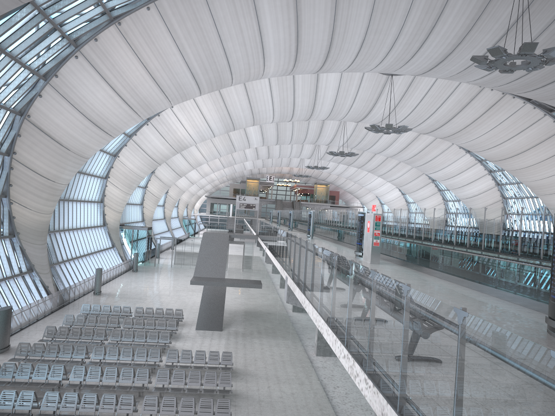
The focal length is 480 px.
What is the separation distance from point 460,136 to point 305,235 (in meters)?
22.7

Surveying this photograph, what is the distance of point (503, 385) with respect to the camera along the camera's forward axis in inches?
97.4

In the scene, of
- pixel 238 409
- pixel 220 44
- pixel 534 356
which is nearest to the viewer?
pixel 534 356

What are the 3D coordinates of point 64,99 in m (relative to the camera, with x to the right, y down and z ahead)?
(-11.16, -5.69, 25.16)

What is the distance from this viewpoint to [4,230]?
87.1 feet

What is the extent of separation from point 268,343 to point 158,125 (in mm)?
25629

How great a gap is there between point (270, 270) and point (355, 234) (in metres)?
32.0

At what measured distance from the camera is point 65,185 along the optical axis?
98.9 ft

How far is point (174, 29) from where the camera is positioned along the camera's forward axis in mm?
24372

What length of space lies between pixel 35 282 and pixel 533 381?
30672 mm

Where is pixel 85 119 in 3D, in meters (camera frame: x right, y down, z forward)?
(-10.73, -4.92, 26.83)

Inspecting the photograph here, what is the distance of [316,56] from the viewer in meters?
29.3

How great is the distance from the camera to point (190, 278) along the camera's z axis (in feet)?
146

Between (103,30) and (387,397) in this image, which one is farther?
(103,30)

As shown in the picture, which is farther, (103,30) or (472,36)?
(472,36)

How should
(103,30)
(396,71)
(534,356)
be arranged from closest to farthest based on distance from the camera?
(534,356)
(103,30)
(396,71)

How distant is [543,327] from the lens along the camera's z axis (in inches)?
313

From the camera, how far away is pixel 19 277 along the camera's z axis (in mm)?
26598

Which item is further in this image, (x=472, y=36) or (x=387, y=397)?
(x=472, y=36)

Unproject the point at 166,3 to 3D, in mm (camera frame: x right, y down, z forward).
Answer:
(-5312, -9806, 23036)

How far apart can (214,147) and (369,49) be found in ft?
121

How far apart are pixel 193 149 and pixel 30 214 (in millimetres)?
35248

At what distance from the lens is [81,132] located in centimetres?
2738
